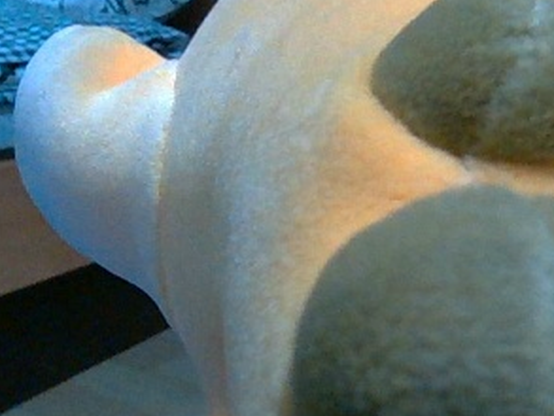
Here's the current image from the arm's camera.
> In this image, which is closer: the point at (133, 106) or the point at (430, 144)?
[a] the point at (133, 106)
[b] the point at (430, 144)
b
> Would you say the point at (467, 91) or the point at (48, 148) is farther from the camera?
[a] the point at (467, 91)
[b] the point at (48, 148)
b
> Which has more distance from the camera: the point at (405, 53) or the point at (140, 201)?
[a] the point at (405, 53)
[b] the point at (140, 201)
b
> Find the distance between the point at (269, 335) and the camera.
[a] 6.9cm
[b] 2.6cm
[c] 4.2cm
a
> Length of the straight line joining the point at (140, 201) and the point at (133, 106)?
[a] 2.7cm
[b] 1.7cm
b
> What's the spatial distance between the point at (467, 91) and the point at (48, 148)?
[a] 3.0cm
[b] 9.2cm
[c] 5.2cm
[d] 16.3cm
b
> Report the point-to-point distance between the point at (430, 144) and the point at (405, 53).
0.9cm
